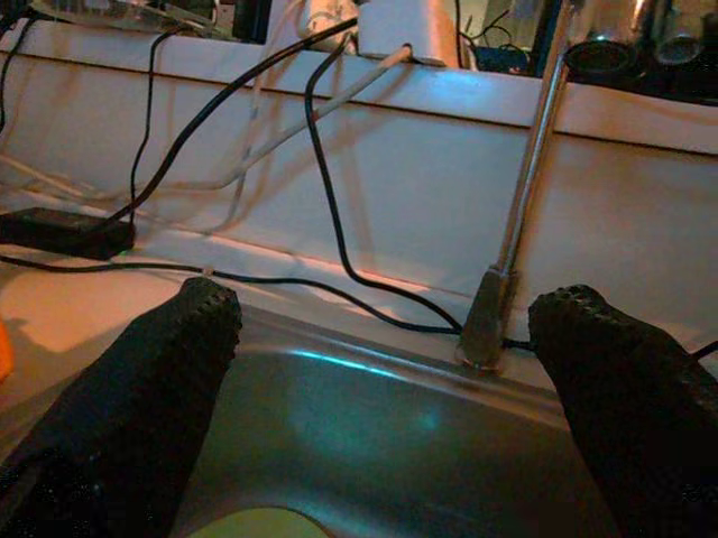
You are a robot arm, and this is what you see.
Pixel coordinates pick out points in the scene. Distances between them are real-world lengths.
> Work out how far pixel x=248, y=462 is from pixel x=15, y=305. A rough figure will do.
0.24 m
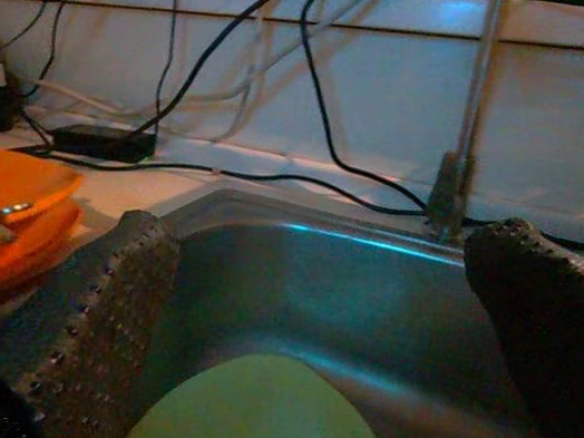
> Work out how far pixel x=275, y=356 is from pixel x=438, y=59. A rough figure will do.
0.36 m
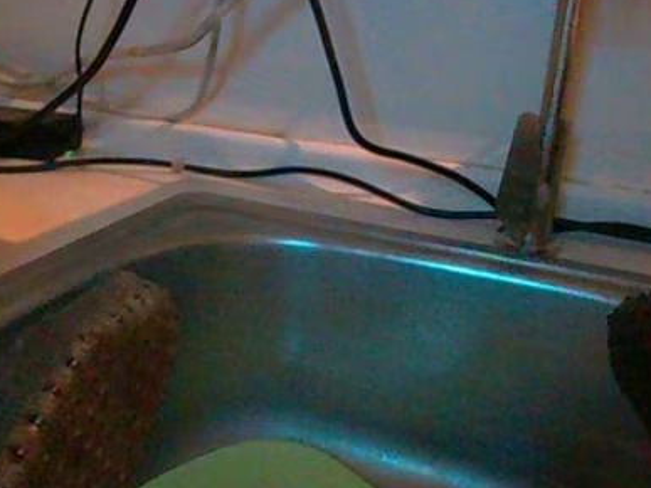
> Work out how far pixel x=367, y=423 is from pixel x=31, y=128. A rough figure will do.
0.38 m
